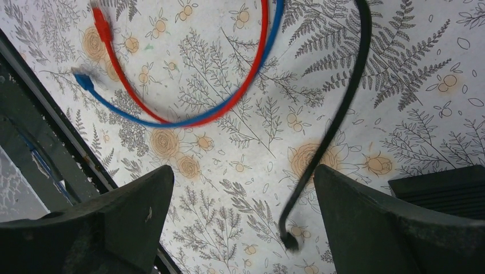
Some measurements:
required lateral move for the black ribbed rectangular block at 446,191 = right
